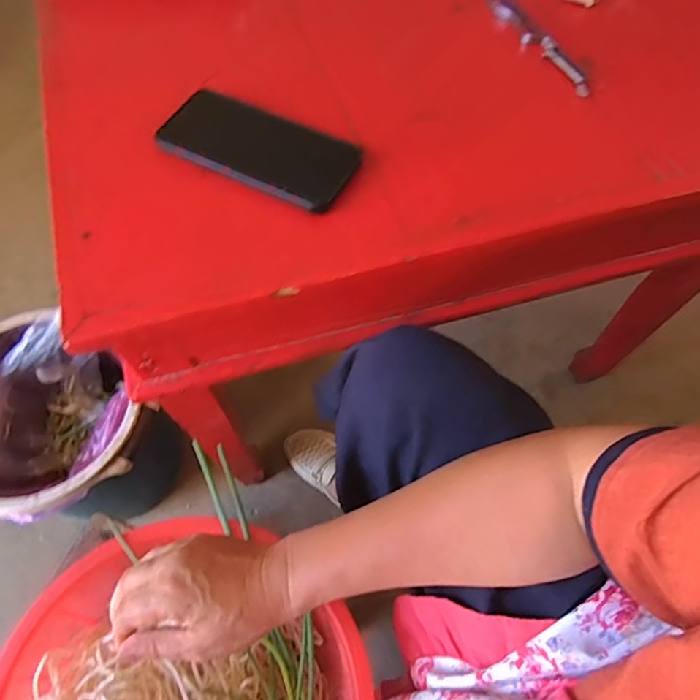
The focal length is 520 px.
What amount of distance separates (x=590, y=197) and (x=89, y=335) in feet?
1.312

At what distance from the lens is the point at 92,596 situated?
18.57 inches

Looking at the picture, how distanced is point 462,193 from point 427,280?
98 mm

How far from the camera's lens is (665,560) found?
256mm

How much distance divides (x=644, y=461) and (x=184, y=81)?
489 millimetres

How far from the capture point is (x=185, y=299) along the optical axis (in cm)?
37.8

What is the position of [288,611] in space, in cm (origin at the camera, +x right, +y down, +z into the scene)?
(-4.2, 17.9, 35.0)

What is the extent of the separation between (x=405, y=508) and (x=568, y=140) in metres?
0.347

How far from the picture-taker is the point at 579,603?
356 millimetres

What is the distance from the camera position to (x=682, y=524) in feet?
0.818

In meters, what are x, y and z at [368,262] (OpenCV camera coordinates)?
(0.014, -0.066, 0.393)

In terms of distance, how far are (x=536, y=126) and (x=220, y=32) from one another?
1.066 ft

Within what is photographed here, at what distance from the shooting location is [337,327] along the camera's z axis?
1.622ft

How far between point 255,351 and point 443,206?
211 millimetres

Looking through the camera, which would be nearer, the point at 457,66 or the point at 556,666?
the point at 556,666

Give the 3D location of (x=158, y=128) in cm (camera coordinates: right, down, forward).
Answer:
(-16.0, -18.4, 43.6)

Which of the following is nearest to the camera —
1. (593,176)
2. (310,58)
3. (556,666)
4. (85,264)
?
(556,666)

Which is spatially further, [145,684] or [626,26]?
[626,26]

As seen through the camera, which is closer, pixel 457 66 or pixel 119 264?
pixel 119 264

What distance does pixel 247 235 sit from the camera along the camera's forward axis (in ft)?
1.304

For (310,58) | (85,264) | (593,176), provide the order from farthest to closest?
(310,58) → (593,176) → (85,264)

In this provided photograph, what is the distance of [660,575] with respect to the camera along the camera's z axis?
257 mm

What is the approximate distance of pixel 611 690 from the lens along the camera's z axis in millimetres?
238
